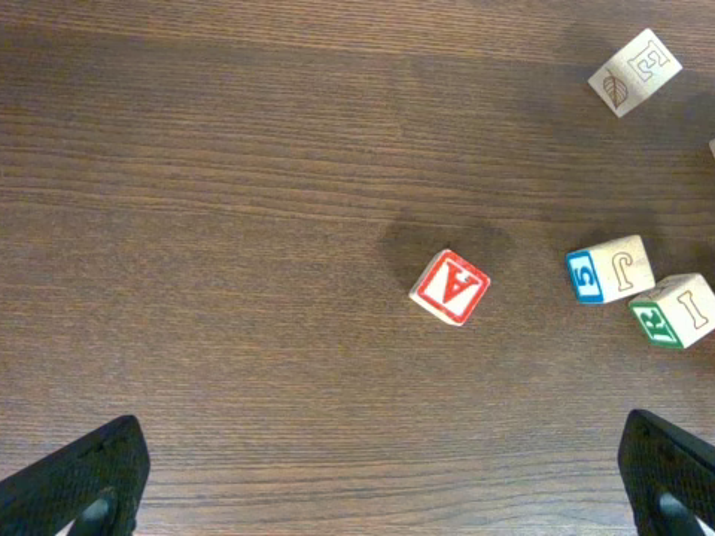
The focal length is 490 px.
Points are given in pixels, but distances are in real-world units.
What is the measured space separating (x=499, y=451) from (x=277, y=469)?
0.413 ft

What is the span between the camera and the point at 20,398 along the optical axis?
27.4 centimetres

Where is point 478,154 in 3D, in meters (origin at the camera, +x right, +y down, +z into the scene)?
(0.073, -0.069, 0.288)

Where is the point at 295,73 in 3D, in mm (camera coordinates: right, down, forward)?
(-36, -116, 292)

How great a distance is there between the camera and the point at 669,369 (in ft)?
0.907

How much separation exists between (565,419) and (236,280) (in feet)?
0.677

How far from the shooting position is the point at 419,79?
0.292 m

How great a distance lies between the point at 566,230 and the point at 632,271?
0.155ft

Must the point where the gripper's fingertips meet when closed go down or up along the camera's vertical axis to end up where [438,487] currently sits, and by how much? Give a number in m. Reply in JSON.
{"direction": "down", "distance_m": 0.090}

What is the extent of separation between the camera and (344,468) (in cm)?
27.1

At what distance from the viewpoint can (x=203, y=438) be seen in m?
0.272

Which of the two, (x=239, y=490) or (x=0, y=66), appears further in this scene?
(x=0, y=66)

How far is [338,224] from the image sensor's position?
0.930ft

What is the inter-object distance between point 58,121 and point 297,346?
0.190 m

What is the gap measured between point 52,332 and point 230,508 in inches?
5.45

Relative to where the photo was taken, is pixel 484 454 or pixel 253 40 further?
pixel 253 40

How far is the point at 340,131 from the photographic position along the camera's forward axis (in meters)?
0.289

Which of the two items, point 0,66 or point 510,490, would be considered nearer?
point 510,490

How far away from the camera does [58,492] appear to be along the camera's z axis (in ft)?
0.239

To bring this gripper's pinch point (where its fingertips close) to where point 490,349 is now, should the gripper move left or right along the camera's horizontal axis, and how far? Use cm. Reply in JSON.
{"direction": "right", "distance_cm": 7.3}

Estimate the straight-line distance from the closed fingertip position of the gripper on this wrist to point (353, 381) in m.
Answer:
0.183

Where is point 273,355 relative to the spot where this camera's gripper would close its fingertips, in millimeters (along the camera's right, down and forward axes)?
(-52, 15, 181)

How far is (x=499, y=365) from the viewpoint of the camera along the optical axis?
27.6cm

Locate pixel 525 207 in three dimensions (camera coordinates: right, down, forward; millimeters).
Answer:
(101, -36, 285)

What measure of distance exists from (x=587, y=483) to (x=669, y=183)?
188 millimetres
